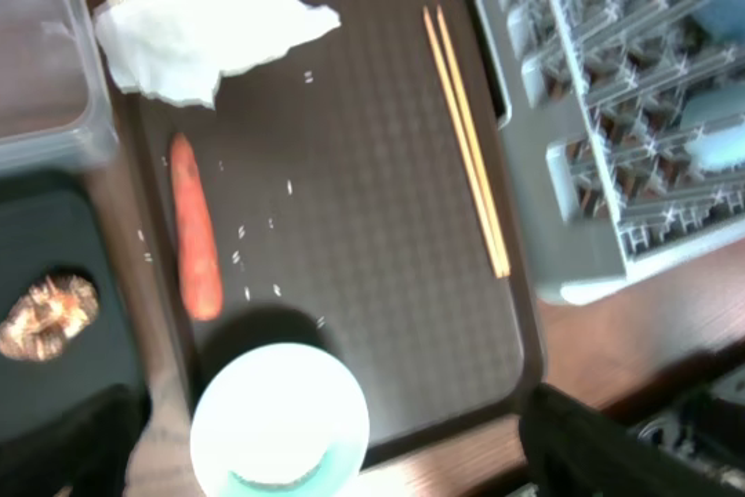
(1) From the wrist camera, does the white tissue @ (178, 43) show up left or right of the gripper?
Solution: left
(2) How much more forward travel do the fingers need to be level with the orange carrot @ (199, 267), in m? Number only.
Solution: 0.205
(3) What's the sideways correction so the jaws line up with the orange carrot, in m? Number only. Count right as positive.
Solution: -0.091
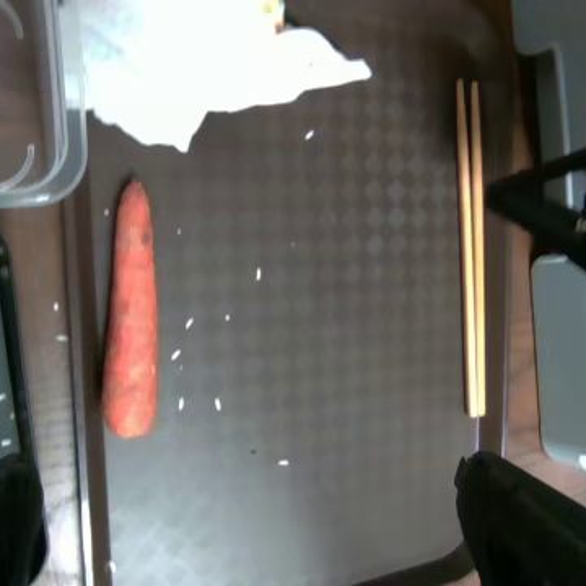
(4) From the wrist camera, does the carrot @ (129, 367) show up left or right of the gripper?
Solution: left
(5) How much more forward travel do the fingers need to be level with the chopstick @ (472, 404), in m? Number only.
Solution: 0.249
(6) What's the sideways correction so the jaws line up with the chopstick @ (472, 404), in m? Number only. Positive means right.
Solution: +0.164
